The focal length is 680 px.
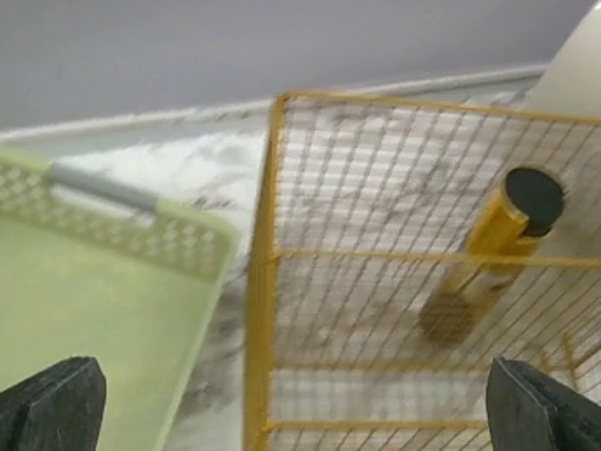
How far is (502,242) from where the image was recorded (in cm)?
39.2

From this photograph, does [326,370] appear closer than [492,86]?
Yes

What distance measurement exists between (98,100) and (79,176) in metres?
0.138

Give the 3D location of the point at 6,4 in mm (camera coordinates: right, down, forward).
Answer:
(-206, -154, 498)

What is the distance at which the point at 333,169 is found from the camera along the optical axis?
636 millimetres

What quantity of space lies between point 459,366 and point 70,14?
403 mm

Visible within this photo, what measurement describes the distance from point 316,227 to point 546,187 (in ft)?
0.824

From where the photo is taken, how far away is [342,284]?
0.572 metres

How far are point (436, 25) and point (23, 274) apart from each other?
0.425 meters

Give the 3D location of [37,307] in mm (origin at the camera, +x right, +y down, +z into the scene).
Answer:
(-200, 63, 523)

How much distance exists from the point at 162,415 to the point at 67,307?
0.114 metres

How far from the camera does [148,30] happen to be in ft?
1.829

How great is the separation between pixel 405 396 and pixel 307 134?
26.2cm

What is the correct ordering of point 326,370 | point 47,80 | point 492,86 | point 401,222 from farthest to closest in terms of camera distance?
1. point 492,86
2. point 401,222
3. point 47,80
4. point 326,370

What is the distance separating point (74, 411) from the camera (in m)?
0.129

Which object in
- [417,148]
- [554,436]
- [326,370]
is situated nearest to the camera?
[554,436]

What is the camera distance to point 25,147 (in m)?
0.607

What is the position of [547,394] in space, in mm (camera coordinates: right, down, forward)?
(42, 29, 112)

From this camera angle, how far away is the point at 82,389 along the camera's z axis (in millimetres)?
133

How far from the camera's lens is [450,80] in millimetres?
716

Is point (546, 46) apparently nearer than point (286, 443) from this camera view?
No

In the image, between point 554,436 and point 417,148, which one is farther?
point 417,148

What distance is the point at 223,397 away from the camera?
509 millimetres
